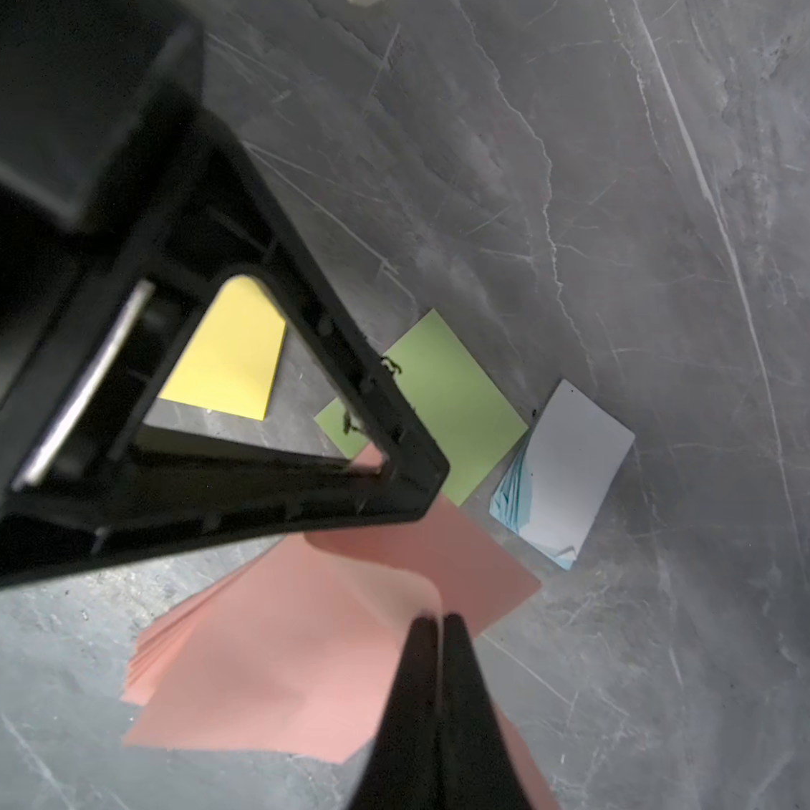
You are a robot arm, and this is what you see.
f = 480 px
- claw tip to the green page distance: 15 centimetres.
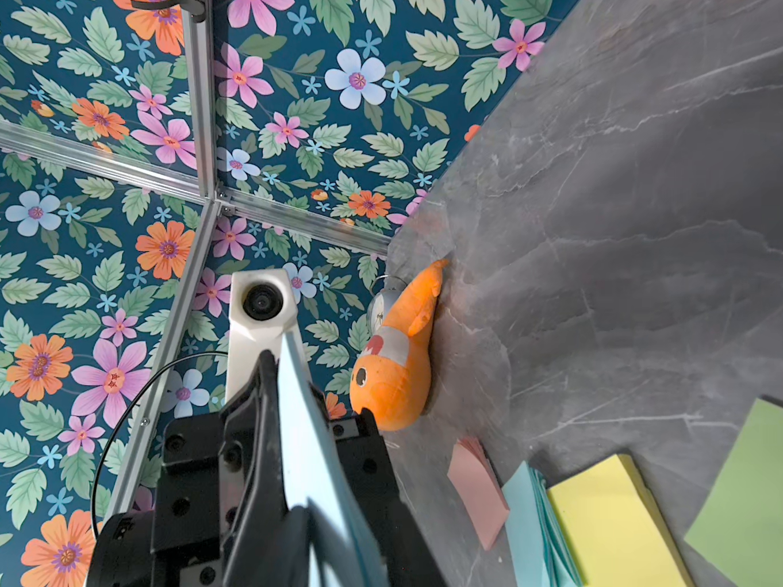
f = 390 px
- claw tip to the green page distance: 21 centimetres.
